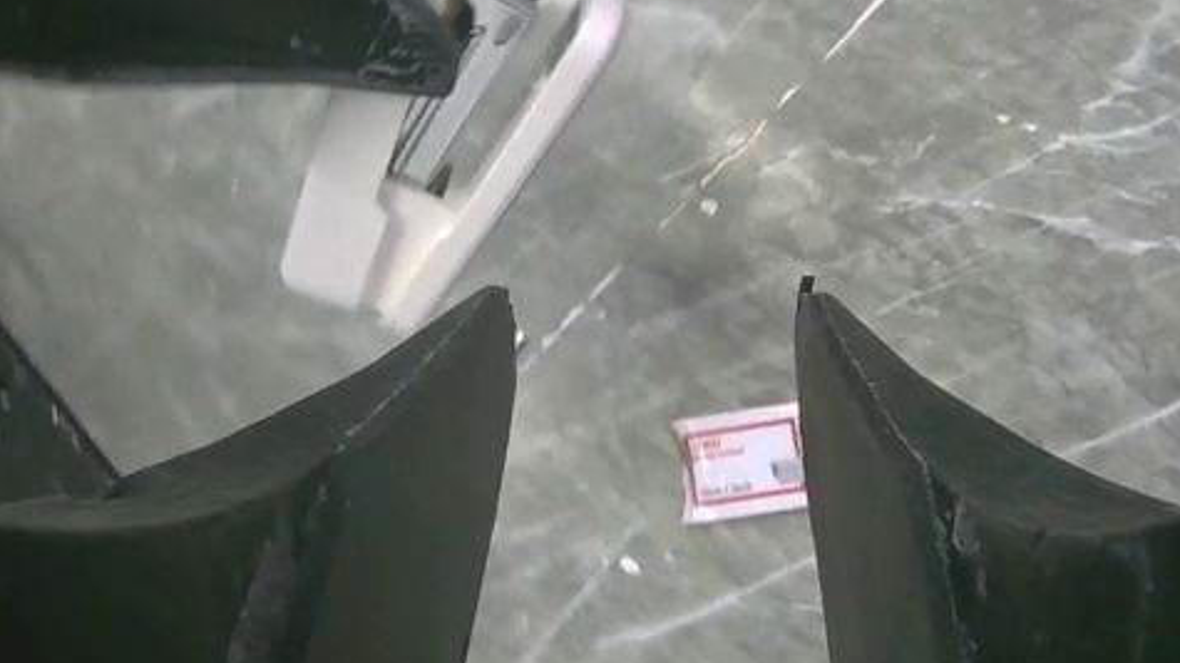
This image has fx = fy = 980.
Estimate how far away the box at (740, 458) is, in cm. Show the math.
Actual size ≈ 3.8 cm
Edges: (734, 414), (749, 517)
Apparent size = √((749 - 734)² + (517 - 414)²) = 104 px
Distance from the camera = focal length · actual size / apparent size = 980 · 3.8 / 104 = 35.8 cm
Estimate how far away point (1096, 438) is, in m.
0.360
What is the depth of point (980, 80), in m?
0.389
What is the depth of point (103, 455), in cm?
41.4
